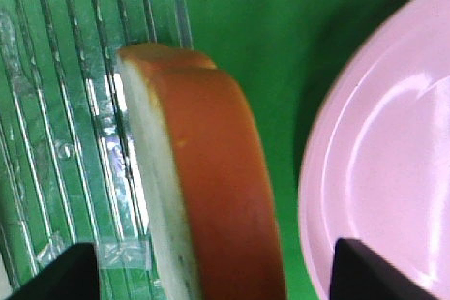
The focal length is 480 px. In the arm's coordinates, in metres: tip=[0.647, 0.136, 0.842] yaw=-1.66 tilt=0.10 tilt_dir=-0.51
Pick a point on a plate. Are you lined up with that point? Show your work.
Plate: at (413, 167)
Spot straight below the gripper: (212, 274)
Offset right in the picture ≈ 0.101 m
Offset up in the picture ≈ -0.005 m (as if seen from straight overhead; perspective puts the point's pixel above the landing spot)
Picture right, in the arm's axes = (cos(yaw), sin(yaw)) = (cos(-1.66), sin(-1.66)) = (-0.089, -0.996)
Picture up, in the arm's axes = (-sin(yaw), cos(yaw)) = (0.996, -0.089)
Move = offset right × picture right + offset up × picture up = 0.101 × (-0.089, -0.996) + (-0.005) × (0.996, -0.089) = (-0.014, -0.100) m
Goal = tip + move = (0.647, 0.136) + (-0.014, -0.100) = (0.633, 0.036) m
Length of the move = √((-0.014)² + (-0.100)²) = 0.101 m
Lined up (within 0.02 m)? 0.101 ≥ 0.02, so no
